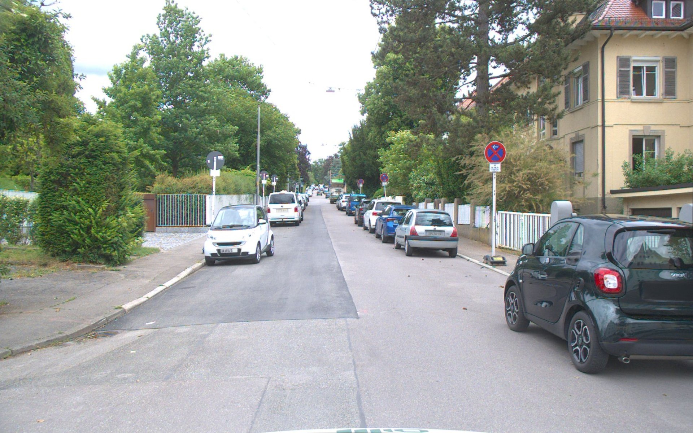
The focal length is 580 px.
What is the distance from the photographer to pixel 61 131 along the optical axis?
31.9 ft

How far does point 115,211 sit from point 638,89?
1044 inches

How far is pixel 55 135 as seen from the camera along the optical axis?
9782 mm

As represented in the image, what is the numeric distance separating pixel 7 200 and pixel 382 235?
16267 millimetres

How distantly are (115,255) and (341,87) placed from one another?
1857 cm

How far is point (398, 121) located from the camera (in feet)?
185

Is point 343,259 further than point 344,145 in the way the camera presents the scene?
No

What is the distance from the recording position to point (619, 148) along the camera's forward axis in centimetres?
2574

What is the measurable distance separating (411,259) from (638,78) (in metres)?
20.1

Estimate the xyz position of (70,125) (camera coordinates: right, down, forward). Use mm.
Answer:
(-4745, -1411, 9812)

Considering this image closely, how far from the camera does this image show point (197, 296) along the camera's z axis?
10.6 m

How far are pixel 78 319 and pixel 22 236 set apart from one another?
11116mm

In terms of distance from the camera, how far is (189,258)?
1622 cm

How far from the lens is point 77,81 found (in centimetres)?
893

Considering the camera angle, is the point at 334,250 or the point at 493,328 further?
the point at 334,250

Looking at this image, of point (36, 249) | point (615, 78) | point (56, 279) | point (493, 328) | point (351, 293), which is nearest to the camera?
point (493, 328)

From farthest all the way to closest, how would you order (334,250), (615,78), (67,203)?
(615,78) → (334,250) → (67,203)

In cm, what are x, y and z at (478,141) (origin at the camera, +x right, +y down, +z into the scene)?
(509, -272, 2350)

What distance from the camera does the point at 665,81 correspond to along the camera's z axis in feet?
84.8

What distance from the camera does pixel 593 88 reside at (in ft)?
86.2

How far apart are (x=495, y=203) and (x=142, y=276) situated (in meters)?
12.7

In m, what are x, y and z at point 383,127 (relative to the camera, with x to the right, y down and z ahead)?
(3.13, -8.16, 58.16)

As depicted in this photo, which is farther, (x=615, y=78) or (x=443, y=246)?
(x=615, y=78)
